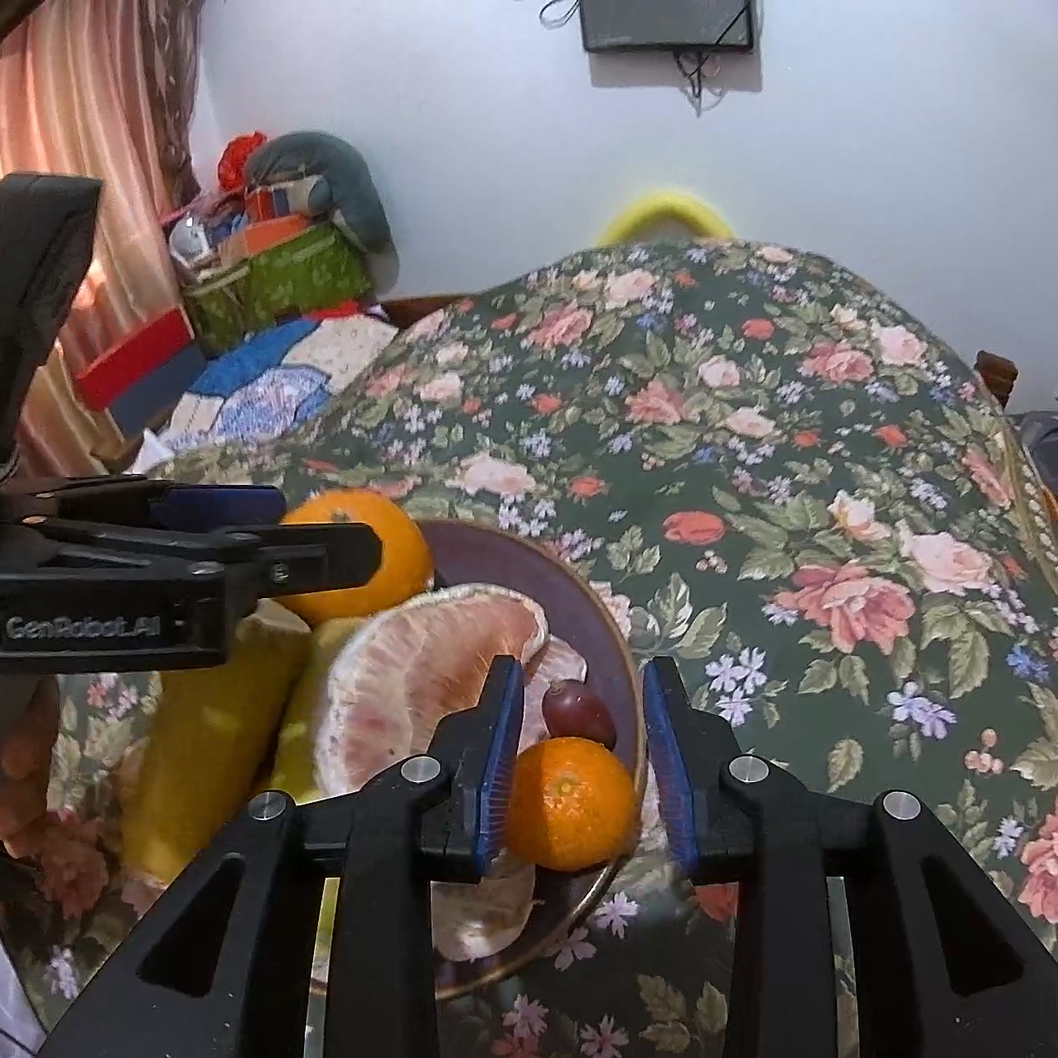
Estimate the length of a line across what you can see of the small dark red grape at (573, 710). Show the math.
Actual size ≈ 2.1 cm
Edges: (542, 703), (612, 719)
Apparent size = sqrt((612 - 542)^2 + (719 - 703)^2) = 72 px
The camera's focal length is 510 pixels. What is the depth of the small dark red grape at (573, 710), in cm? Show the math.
Depth = focal length * actual size / apparent size = 510 * 2.1 / 72 = 14.9 cm
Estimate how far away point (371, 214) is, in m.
1.209
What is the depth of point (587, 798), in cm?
11.4
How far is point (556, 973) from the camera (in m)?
0.108
